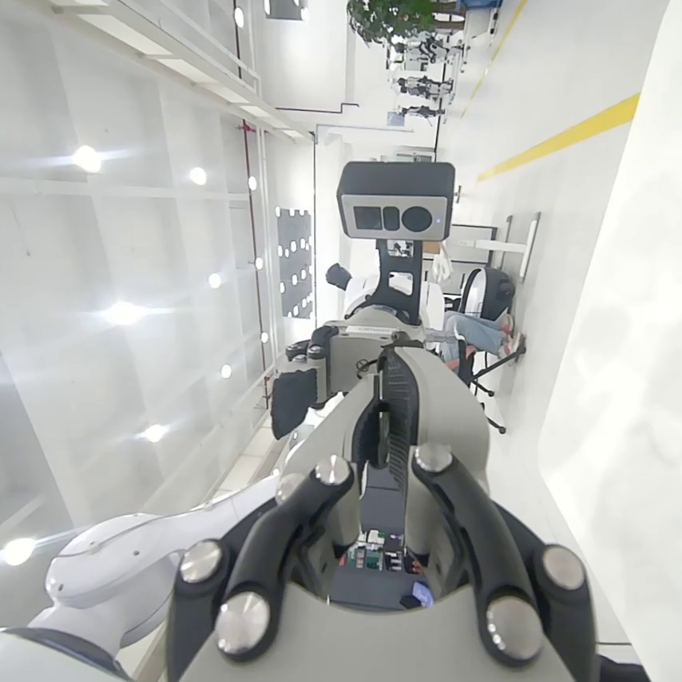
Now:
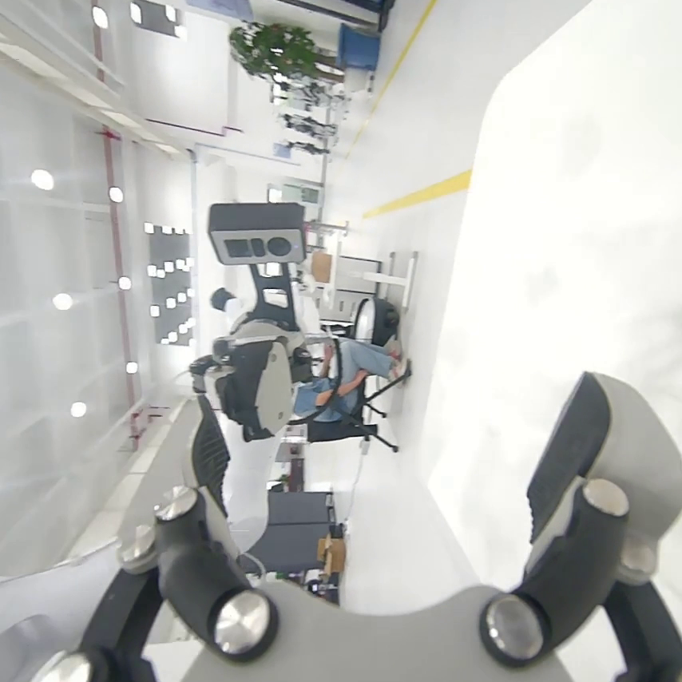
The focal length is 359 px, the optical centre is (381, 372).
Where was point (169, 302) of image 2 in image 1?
[293, 278]
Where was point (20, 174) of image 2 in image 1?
[183, 173]
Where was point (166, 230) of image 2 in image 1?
[291, 212]
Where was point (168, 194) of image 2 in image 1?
[293, 178]
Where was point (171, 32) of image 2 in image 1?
[296, 16]
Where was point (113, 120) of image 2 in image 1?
[249, 113]
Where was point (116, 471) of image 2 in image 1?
[252, 425]
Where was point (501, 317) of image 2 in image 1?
[679, 286]
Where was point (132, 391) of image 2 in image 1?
[264, 358]
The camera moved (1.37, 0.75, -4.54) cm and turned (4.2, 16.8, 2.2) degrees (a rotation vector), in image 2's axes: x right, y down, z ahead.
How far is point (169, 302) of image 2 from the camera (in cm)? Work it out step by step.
In image 1: (293, 278)
Lens distortion: small
Corrected for the turn = (293, 278) rotated by (-4.2, -16.8, -2.2) degrees = (168, 302)
Disparity in x = 168 - 169 = -1 px, too small to triangulate
Depth by eye ≈ 666.9 cm
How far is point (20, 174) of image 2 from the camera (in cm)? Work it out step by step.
In image 1: (183, 173)
Lens distortion: small
Corrected for the turn = (183, 173) rotated by (-4.2, -16.8, -2.2) degrees = (18, 174)
Disparity in x = 18 - 20 = -2 px, too small to triangulate
Depth by eye ≈ 465.6 cm
